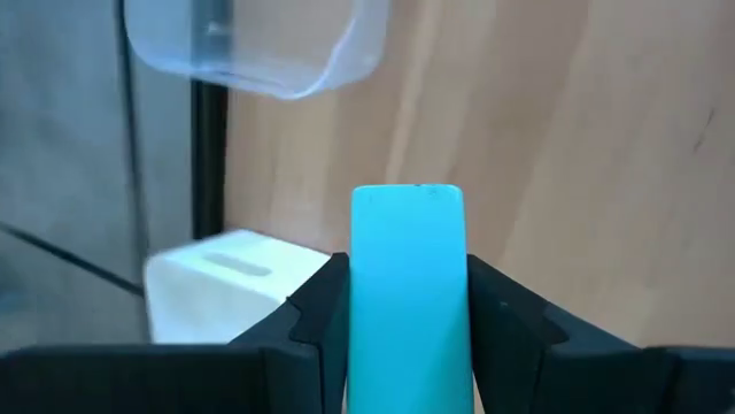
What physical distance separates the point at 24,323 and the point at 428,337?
3.055 metres

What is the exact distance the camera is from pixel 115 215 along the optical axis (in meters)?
1.622

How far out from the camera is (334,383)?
7.8cm

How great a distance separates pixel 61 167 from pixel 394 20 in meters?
2.058

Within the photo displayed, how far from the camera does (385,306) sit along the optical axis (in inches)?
3.43

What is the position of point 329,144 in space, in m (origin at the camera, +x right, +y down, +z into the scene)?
(-0.032, -0.051, 0.285)

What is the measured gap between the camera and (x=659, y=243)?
8.43 inches

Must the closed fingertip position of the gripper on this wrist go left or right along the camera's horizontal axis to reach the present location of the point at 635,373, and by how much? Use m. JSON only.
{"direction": "right", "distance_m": 0.020}

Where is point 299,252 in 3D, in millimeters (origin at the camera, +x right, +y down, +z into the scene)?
(-58, 34, 302)

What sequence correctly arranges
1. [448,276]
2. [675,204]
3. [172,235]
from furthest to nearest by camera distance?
[172,235] > [675,204] > [448,276]

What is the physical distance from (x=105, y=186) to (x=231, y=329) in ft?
5.613

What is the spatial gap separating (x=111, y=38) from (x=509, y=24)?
1670 mm

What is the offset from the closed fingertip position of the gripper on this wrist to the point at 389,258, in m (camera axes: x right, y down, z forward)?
(-0.006, -0.008, -0.019)

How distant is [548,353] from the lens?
5.8 cm

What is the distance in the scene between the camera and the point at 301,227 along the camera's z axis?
314 mm

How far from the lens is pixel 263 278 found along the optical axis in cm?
25.7

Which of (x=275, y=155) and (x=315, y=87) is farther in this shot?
(x=275, y=155)

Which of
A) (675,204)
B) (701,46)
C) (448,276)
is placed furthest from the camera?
(675,204)

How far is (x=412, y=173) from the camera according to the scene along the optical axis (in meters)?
0.263

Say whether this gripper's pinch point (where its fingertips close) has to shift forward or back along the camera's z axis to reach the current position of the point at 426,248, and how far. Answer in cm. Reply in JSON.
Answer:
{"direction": "back", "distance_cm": 1.9}

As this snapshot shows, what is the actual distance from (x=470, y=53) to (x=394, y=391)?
0.209 m

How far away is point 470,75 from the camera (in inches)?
9.15

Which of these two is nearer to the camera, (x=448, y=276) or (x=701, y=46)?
(x=448, y=276)

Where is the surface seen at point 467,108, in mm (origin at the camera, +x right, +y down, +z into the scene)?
(62, -65, 238)

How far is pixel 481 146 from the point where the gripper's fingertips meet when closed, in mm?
157

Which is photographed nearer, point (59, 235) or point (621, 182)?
point (621, 182)

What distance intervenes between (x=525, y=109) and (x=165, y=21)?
9.18 inches
